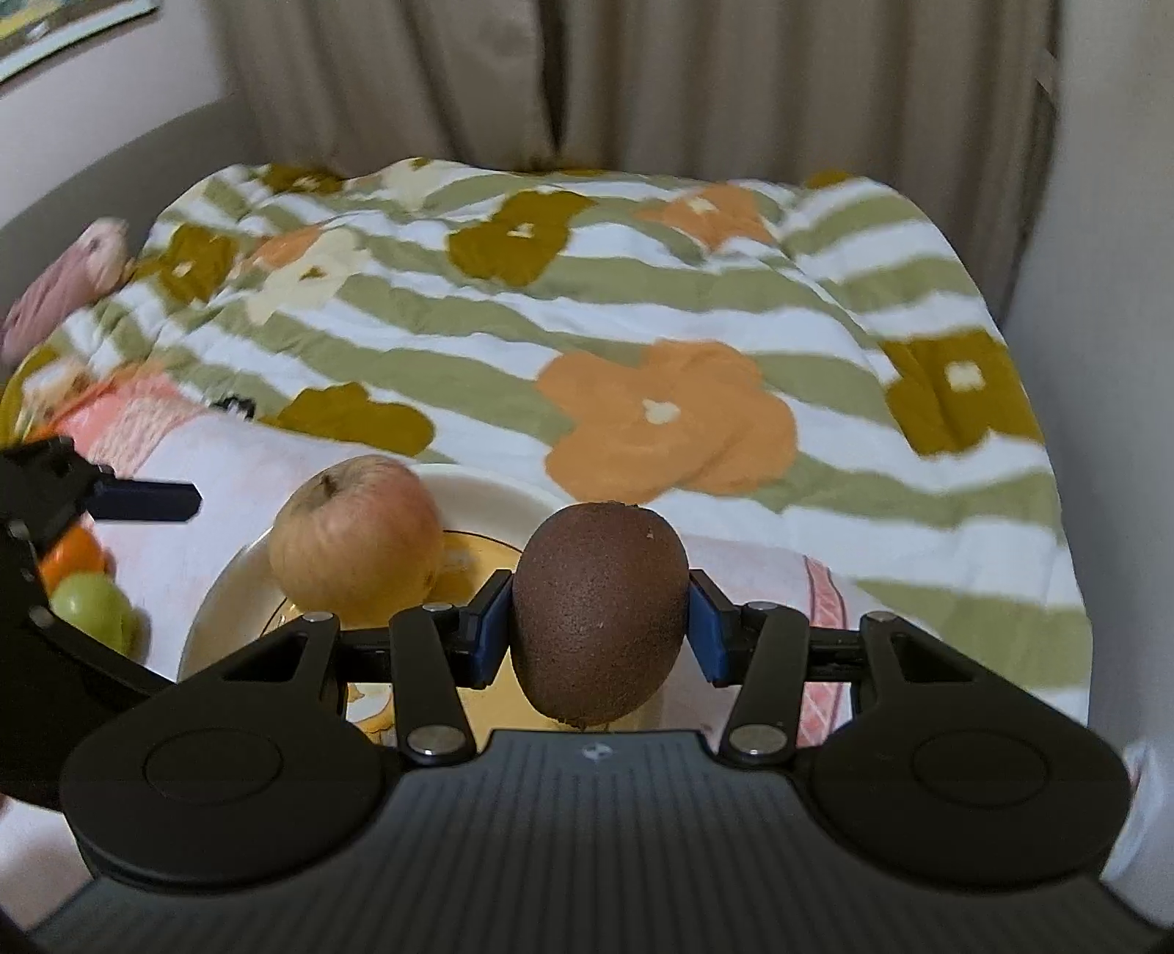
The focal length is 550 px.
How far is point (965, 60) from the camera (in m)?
0.674
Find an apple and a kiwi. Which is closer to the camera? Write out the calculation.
Apple: pixel (356, 541), depth ≈ 17.9 cm
Kiwi: pixel (601, 581), depth ≈ 12.1 cm
Comparison: 12.1 < 17.9
Closer to the camera: kiwi
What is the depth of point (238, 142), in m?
1.240
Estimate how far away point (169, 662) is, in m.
0.207
